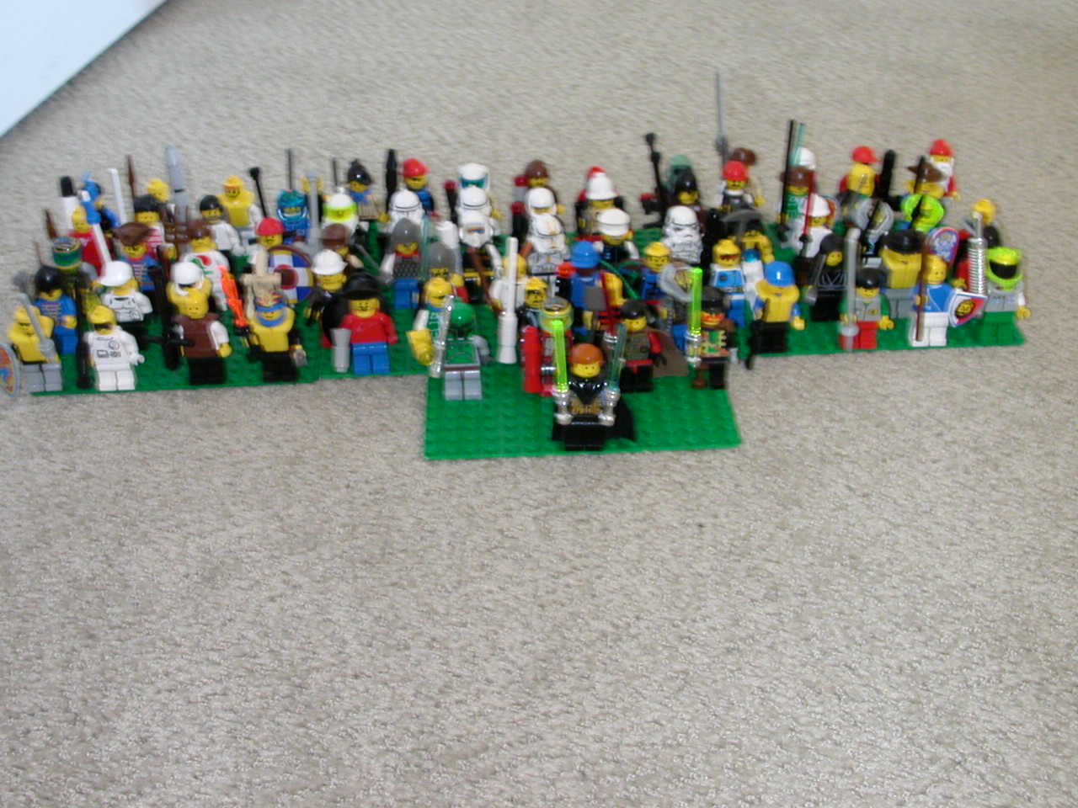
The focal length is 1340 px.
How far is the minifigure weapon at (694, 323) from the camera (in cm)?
54.9
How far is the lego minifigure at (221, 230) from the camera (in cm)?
66.6
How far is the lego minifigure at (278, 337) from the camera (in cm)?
58.7
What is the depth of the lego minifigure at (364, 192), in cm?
69.0
